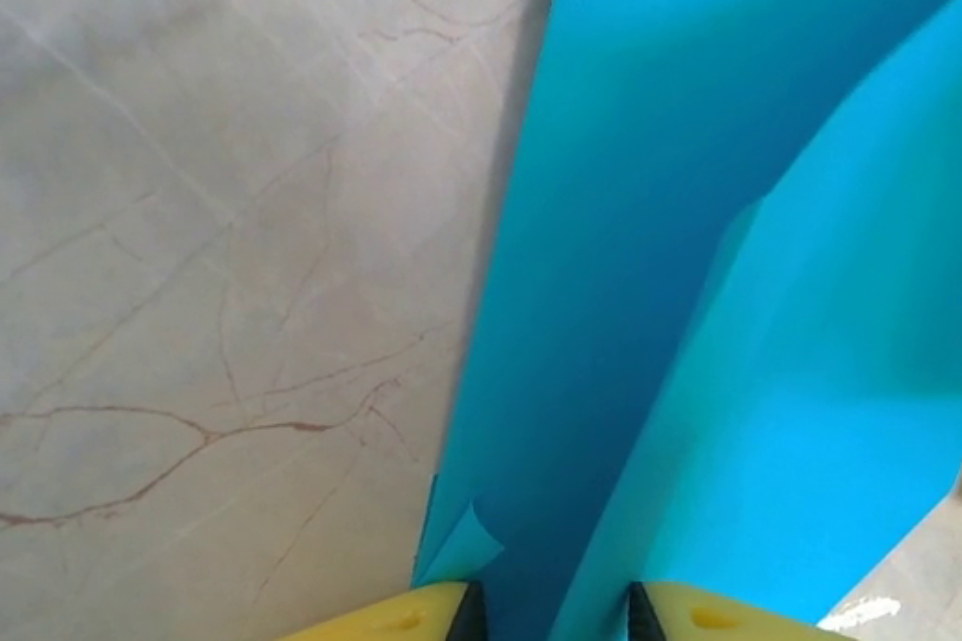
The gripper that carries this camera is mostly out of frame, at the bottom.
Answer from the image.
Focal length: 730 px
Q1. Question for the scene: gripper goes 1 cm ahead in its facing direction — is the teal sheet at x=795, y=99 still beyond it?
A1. yes

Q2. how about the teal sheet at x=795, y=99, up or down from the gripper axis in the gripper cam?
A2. up

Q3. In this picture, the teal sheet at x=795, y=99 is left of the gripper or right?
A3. right

